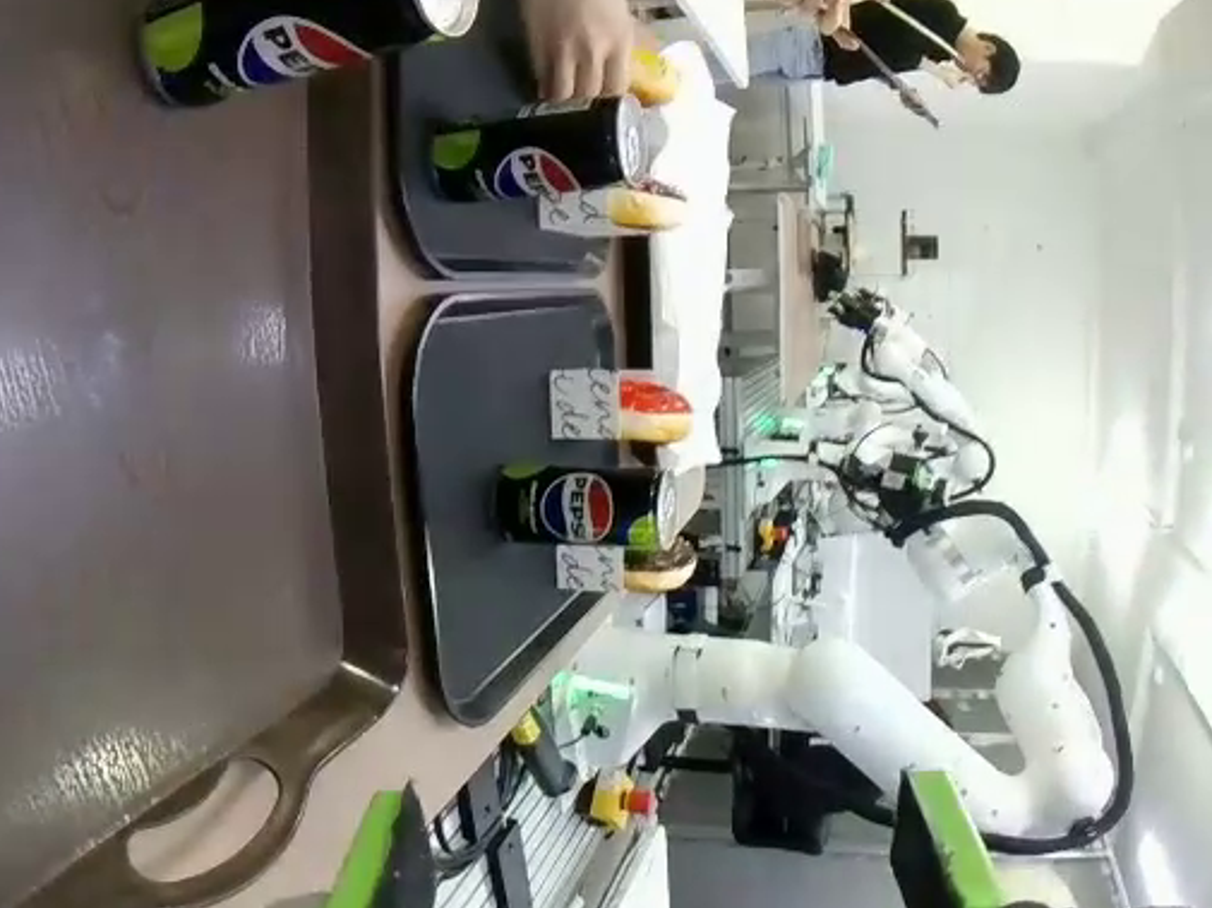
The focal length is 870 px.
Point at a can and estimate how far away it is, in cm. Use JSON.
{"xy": [546, 503], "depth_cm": 54.1}
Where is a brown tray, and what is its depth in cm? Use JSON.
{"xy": [140, 580], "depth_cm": 27.9}
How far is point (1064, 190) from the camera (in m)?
3.43
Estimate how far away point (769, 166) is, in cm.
303.7
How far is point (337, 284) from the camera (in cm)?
37.0
